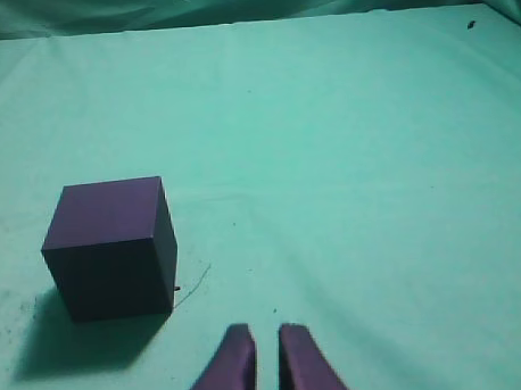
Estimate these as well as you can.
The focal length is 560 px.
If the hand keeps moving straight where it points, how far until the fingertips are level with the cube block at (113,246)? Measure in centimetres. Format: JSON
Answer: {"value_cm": 13}
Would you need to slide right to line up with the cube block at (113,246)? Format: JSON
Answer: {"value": false}
